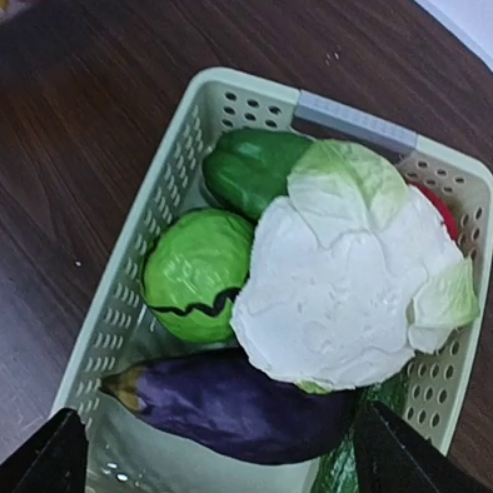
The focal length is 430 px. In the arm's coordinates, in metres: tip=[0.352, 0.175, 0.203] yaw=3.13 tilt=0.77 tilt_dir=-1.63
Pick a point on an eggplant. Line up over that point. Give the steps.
Eggplant: pixel (228, 407)
Where the gripper would land: (212, 389)
Offset right in the image ~ 0.007 m
Offset up in the image ~ -0.010 m
Image right, in the arm's axes = (cos(yaw), sin(yaw)) = (cos(3.13), sin(3.13)) = (-1.000, 0.012)
Image up, in the arm's axes = (-sin(yaw), cos(yaw)) = (-0.012, -1.000)
Move = offset right * image right + offset up * image up = 0.007 * (-1.000, 0.012) + (-0.010) * (-0.012, -1.000) = (-0.007, 0.010) m
Goal = tip + move = (0.352, 0.175) + (-0.007, 0.010) = (0.345, 0.185) m
Length of the move = sqrt((-0.007)**2 + 0.010**2) = 0.012 m
Lined up to begin with (within 0.02 m)? 0.012 < 0.02, so yes
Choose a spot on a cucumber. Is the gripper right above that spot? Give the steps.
Cucumber: pixel (342, 473)
Where the gripper would land: (212, 389)
Offset right in the image ~ 0.080 m
Offset up in the image ~ -0.064 m
Image right, in the arm's axes = (cos(yaw), sin(yaw)) = (cos(3.13), sin(3.13)) = (-1.000, 0.012)
Image up, in the arm's axes = (-sin(yaw), cos(yaw)) = (-0.012, -1.000)
Move = offset right * image right + offset up * image up = 0.080 * (-1.000, 0.012) + (-0.064) * (-0.012, -1.000) = (-0.079, 0.065) m
Goal = tip + move = (0.352, 0.175) + (-0.079, 0.065) = (0.273, 0.240) m
Length of the move = sqrt((-0.079)**2 + 0.065**2) = 0.102 m
Lined up (within 0.02 m)? 0.102 >= 0.02, so no
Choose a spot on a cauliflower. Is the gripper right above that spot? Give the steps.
Cauliflower: pixel (340, 294)
Where the gripper would land: (212, 389)
Offset right in the image ~ 0.056 m
Offset up in the image ~ 0.043 m
Image right, in the arm's axes = (cos(yaw), sin(yaw)) = (cos(3.13), sin(3.13)) = (-1.000, 0.012)
Image up, in the arm's axes = (-sin(yaw), cos(yaw)) = (-0.012, -1.000)
Move = offset right * image right + offset up * image up = 0.056 * (-1.000, 0.012) + 0.043 * (-0.012, -1.000) = (-0.057, -0.042) m
Goal = tip + move = (0.352, 0.175) + (-0.057, -0.042) = (0.295, 0.133) m
Length of the move = sqrt((-0.057)**2 + (-0.042)**2) = 0.071 m
Lined up (within 0.02 m)? 0.071 >= 0.02, so no
